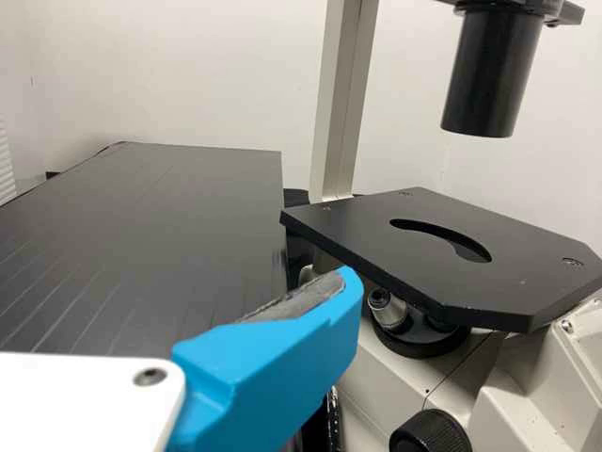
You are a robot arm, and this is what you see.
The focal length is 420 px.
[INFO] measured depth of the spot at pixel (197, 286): 292 millimetres
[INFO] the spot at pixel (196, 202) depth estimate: 451 millimetres
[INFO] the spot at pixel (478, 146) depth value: 1007 millimetres
